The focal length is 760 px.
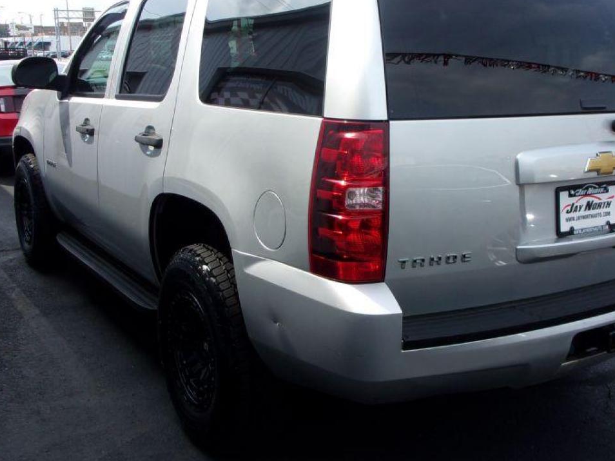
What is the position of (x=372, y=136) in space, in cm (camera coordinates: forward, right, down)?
(233, 20, -29)

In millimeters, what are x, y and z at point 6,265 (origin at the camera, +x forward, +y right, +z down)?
(6050, -2312, 264)

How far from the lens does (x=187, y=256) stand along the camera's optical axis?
310 cm

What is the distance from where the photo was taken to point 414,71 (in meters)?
2.43

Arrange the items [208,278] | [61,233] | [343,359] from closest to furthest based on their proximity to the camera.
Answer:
[343,359]
[208,278]
[61,233]

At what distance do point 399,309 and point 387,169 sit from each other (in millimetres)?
436

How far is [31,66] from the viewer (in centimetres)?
461

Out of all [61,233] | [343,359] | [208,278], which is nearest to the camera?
[343,359]

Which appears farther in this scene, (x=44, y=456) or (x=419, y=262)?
(x=44, y=456)

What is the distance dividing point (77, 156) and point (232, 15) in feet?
5.89

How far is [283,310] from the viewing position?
8.36 ft

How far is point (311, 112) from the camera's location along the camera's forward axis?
2.48 meters

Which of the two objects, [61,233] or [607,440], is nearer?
[607,440]

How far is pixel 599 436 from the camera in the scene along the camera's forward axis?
10.8 feet

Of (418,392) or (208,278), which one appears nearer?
(418,392)

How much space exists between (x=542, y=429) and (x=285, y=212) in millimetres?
1718

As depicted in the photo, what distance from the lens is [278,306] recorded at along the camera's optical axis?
2.57m

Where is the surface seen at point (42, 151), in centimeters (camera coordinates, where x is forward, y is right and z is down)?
(518, -176, -53)

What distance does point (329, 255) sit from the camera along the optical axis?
2385 millimetres

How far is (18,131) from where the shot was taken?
5.77 m

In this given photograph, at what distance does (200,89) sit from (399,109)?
1114mm

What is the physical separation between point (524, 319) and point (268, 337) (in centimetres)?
88

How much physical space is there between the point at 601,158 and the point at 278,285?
124 cm
